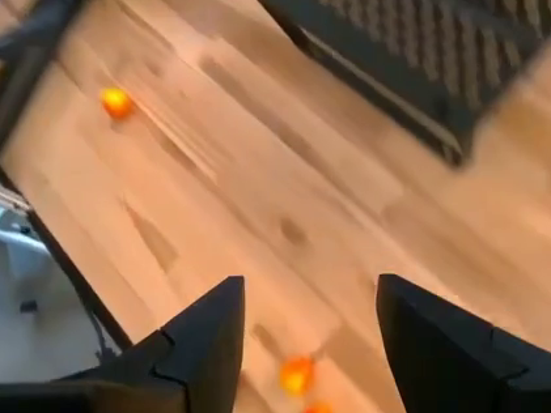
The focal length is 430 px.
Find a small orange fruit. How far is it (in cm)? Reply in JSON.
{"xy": [297, 369], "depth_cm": 42.0}
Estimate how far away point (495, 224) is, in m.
0.367
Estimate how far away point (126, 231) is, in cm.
54.3
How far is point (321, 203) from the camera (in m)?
0.434
